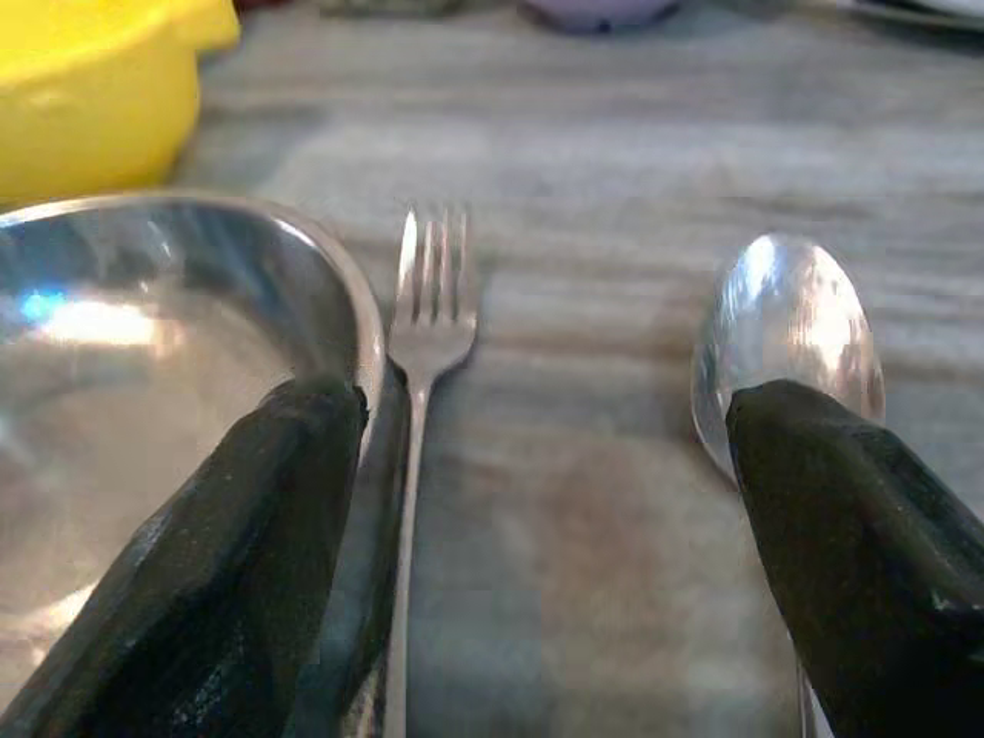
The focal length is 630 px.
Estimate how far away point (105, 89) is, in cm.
18.3
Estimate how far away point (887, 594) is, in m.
0.062
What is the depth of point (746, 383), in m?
0.138
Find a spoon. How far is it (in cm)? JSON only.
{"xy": [784, 346], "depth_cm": 13.3}
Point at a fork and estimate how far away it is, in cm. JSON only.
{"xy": [420, 402], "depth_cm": 14.8}
